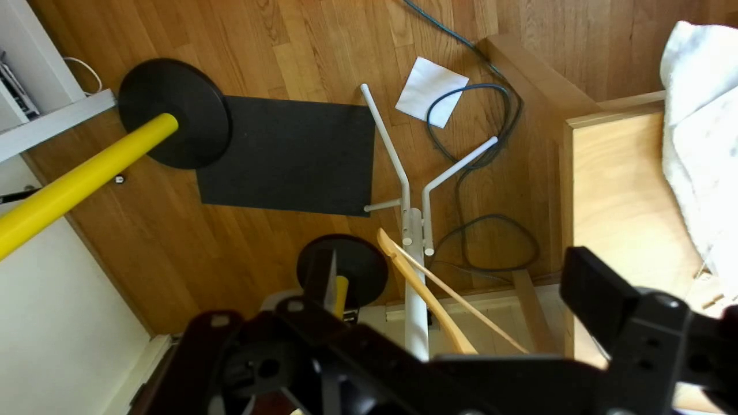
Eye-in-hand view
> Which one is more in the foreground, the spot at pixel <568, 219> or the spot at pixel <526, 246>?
spot at pixel <568, 219>
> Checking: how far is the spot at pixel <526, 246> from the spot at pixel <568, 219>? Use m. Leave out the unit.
0.92
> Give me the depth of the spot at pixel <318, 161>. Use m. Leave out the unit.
1.37
